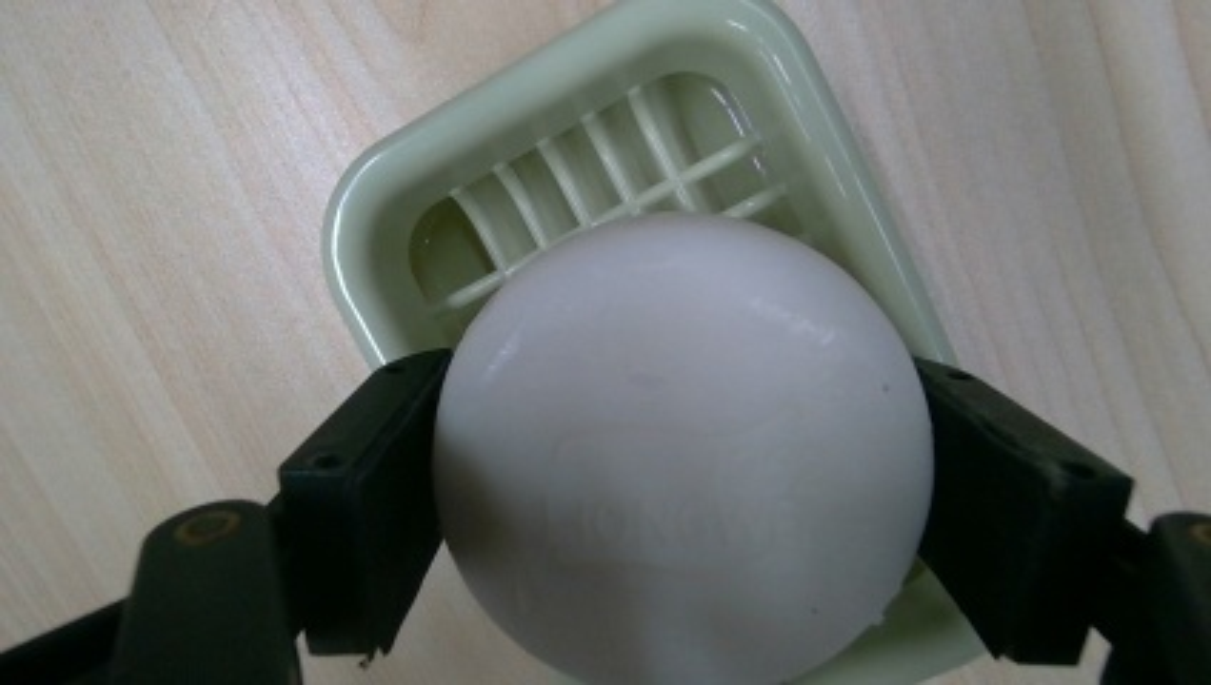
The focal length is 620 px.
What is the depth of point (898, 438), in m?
0.07
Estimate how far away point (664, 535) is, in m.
0.07
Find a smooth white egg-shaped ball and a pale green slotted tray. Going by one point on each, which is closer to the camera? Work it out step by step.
Smooth white egg-shaped ball: at (681, 440), depth ≈ 6.9 cm
Pale green slotted tray: at (429, 172), depth ≈ 9.8 cm
Depths: 6.9 < 9.8
Answer: smooth white egg-shaped ball
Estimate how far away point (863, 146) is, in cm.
12.3
